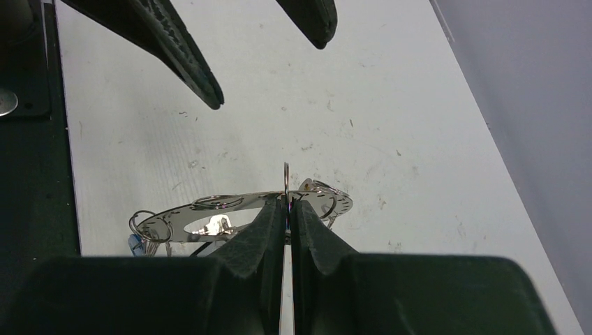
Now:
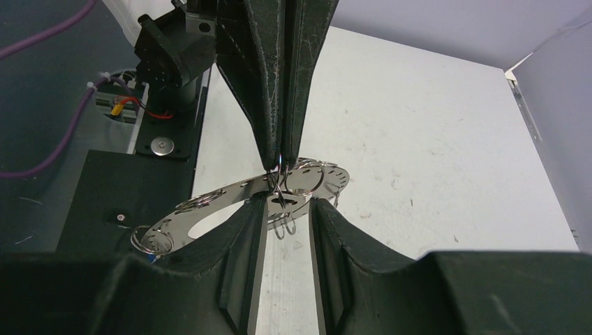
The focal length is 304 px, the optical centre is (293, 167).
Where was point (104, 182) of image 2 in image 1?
out of view
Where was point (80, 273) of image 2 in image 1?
on the gripper
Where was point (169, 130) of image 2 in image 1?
[3, 76]
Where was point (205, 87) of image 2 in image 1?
[49, 4]
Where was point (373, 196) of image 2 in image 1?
[310, 123]
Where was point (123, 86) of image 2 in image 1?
out of view
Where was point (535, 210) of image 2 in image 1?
[459, 110]
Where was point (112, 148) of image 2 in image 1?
out of view
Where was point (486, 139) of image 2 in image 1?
[410, 45]
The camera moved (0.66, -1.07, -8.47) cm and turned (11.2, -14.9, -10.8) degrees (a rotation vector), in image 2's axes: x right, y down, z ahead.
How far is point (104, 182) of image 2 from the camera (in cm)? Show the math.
Same point in image 1: out of view, so can't triangulate
Depth by eye ≈ 37.6 cm
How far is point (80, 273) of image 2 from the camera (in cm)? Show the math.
Same point in image 1: it moves with the camera, so can't triangulate
Depth by eye ≈ 3.2 cm
